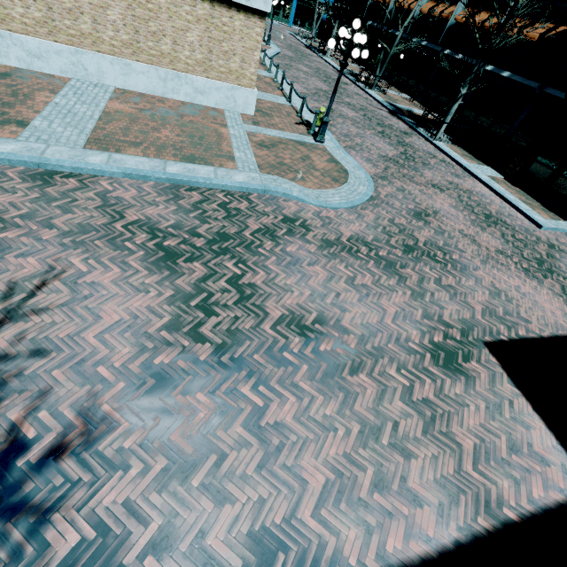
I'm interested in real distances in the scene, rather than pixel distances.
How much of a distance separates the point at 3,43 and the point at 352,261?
1238 centimetres

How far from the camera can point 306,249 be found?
654 centimetres

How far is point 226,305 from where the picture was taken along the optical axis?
488cm

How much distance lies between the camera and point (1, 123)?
6.71m

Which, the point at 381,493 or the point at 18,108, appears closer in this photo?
the point at 381,493

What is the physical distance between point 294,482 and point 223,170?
7248 mm

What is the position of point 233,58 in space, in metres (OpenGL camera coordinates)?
(-1.80, 8.08, -10.20)

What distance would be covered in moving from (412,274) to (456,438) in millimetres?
3732

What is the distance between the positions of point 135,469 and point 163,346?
150cm

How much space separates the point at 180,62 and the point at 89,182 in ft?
22.0

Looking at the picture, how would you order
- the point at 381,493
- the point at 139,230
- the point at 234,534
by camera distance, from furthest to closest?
the point at 139,230 → the point at 381,493 → the point at 234,534

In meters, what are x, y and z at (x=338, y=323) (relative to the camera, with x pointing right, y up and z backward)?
(1.02, -0.74, -5.23)

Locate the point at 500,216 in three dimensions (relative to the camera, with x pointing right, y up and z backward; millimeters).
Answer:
(8547, 2628, -11141)

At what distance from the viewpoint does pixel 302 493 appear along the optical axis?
3.31 meters

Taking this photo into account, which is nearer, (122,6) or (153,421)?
(153,421)

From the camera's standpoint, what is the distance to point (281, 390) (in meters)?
4.09

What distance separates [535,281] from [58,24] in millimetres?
16220

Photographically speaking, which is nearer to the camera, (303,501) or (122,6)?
(303,501)

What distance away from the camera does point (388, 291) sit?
20.5 ft

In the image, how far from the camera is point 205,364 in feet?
13.4

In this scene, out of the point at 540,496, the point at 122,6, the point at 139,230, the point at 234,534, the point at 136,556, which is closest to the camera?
the point at 136,556

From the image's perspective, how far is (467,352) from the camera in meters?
5.56

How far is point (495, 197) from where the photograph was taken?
41.5 feet
